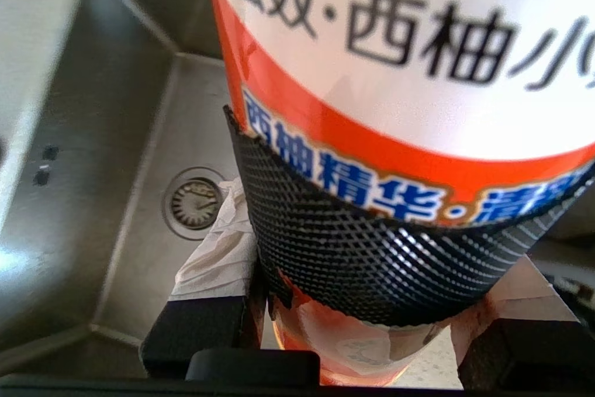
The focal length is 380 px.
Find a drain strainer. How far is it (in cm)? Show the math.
Location: (192, 199)
Opposite edges: (178, 234), (206, 168)
Apparent span = sqrt((206 - 178)**2 + (234 - 168)**2) = 72 px
Real span ~ 11.5 cm
Distance = focal length * real span / apparent span = 380 * 11.5 / 72 = 60.7 cm
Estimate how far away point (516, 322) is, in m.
0.081
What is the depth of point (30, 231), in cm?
46.1
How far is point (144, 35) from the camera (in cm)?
55.2
